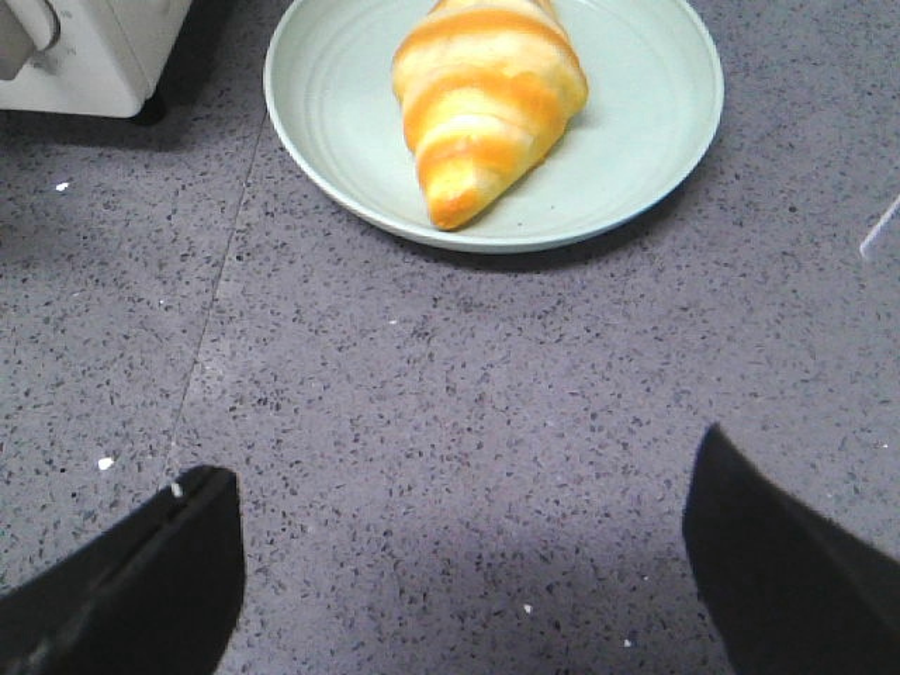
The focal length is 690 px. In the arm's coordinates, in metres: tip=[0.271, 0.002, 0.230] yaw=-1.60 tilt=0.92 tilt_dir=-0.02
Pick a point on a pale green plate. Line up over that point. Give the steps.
Pale green plate: pixel (648, 123)
Spot straight below the gripper: (468, 626)
Error right in the picture ≈ 0.086 m
Error up in the picture ≈ 0.204 m
Picture right, in the arm's axes = (cos(yaw), sin(yaw)) = (cos(-1.60), sin(-1.60)) = (-0.029, -1.000)
Picture up, in the arm's axes = (-sin(yaw), cos(yaw)) = (1.000, -0.029)
Move = error right * picture right + error up * picture up = 0.086 * (-0.029, -1.000) + 0.204 * (1.000, -0.029) = (0.202, -0.092) m
Goal = tip + move = (0.271, 0.002) + (0.202, -0.092) = (0.473, -0.090) m
Distance to move = sqrt(0.202^2 + (-0.092)^2) = 0.222 m
Already lined up (within 0.02 m)? 0.222 >= 0.02, so no
